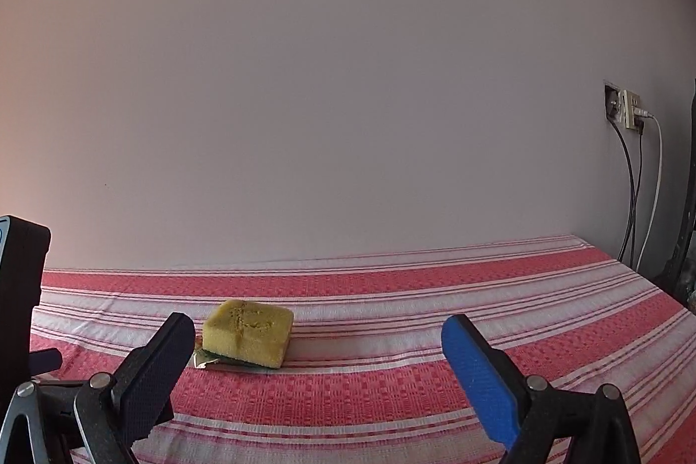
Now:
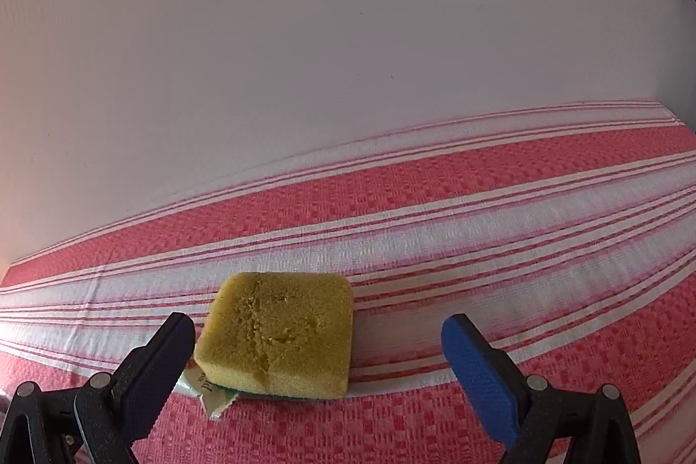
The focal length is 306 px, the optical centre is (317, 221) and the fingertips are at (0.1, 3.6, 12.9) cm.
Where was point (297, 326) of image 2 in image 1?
[261, 322]
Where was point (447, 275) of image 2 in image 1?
[351, 327]
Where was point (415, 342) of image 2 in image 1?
[325, 354]
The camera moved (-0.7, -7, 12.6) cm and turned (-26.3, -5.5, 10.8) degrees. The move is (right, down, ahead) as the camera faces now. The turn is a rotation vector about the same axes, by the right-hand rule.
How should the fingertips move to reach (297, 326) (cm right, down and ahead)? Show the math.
Same point in image 1: (261, 322)
Lens distortion: small
With the camera's turn undone = (261, 322) rotated by (26.3, 5.5, -10.8) degrees = (299, 184)
Shift in y = 184 - 326 = -142 px
Pixels from centre = 184 - 221 = -37 px
Depth = (focal length * move down - pixels from centre * move ahead) / shift = (306 * (-7) - (-37) * 12.6) / (-142) = (-2142 - (-466.2)) / (-142) = -1675.8 / (-142) = 11.8 cm
Right of the camera ~ -0.8 cm
Down from the camera ~ 4.2 cm
Offset = (right, down, depth) - fingertips = (-0.8, 4.2, 11.8) - (0.1, 3.6, 12.9) = (-0.9, 0.6, -1.1) cm
Would the fingertips close on that exact spot? yes
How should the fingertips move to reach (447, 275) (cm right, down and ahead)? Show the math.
Same point in image 1: (351, 327)
Lens distortion: small
With the camera's turn undone = (351, 327) rotated by (26.3, 5.5, -10.8) degrees = (385, 173)
Shift in y = 173 - 275 = -102 px
Pixels from centre = 173 - 221 = -48 px
Depth = (focal length * move down - pixels from centre * move ahead) / shift = (306 * (-7) - (-48) * 12.6) / (-102) = (-2142 - (-604.8)) / (-102) = -1537.2 / (-102) = 15.1 cm
Right of the camera ~ 6.9 cm
Down from the camera ~ 2.9 cm
Offset = (right, down, depth) - fingertips = (6.9, 2.9, 15.1) - (0.1, 3.6, 12.9) = (6.8, -0.7, 2.2) cm
Would the fingertips close on that exact spot? no
